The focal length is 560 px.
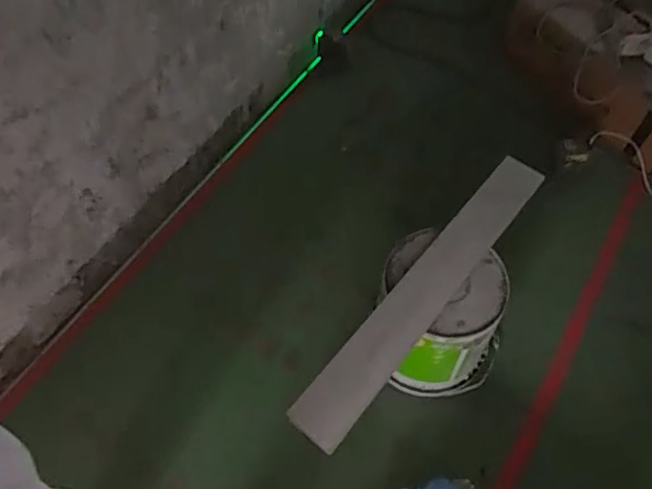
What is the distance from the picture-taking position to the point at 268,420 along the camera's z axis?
1.58m

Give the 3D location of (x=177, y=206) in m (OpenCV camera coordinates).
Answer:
(-0.527, -0.133, 1.975)

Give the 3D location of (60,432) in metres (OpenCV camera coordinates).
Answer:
(-0.697, 0.493, 1.467)

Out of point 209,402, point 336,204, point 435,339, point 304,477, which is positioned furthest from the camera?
point 336,204

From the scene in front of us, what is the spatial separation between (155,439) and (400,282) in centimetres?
83.2

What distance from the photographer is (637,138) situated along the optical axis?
189.2 centimetres

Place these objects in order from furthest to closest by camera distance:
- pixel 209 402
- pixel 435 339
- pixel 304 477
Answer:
pixel 209 402 → pixel 304 477 → pixel 435 339

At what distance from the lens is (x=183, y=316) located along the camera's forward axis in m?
1.75

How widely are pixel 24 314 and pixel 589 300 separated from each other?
5.464 feet

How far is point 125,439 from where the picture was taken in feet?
4.96

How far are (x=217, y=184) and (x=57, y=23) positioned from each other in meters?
0.90

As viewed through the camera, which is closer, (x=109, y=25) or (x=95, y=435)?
(x=109, y=25)

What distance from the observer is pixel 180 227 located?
6.326 feet

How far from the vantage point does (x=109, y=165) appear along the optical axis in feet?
4.91

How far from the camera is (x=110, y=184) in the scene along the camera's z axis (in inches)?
60.67

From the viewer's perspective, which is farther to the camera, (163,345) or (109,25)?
(163,345)

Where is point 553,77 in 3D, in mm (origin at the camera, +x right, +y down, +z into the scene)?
(794, -582, 1949)

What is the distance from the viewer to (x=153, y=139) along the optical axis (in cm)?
161.4

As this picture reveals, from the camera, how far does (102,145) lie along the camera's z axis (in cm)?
144.8

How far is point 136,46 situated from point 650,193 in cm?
166.7

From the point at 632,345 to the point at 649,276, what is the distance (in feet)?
0.78

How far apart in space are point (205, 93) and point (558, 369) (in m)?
1.37

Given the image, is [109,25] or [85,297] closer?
[109,25]
